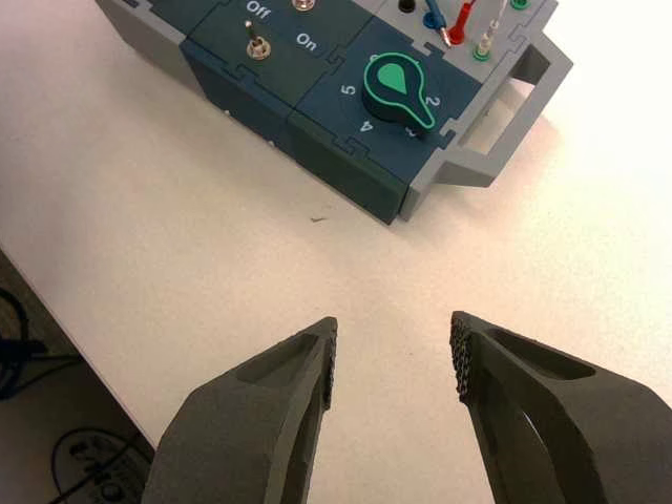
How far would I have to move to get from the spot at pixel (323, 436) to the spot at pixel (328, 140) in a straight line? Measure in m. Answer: 0.224 meters.
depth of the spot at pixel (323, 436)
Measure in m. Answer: 0.346 meters.
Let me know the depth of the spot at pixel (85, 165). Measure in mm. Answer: 403 millimeters.
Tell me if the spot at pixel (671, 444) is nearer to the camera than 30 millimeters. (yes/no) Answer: No.
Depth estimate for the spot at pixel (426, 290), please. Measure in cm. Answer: 37.0 centimeters.
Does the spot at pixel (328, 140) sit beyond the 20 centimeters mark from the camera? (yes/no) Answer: Yes.
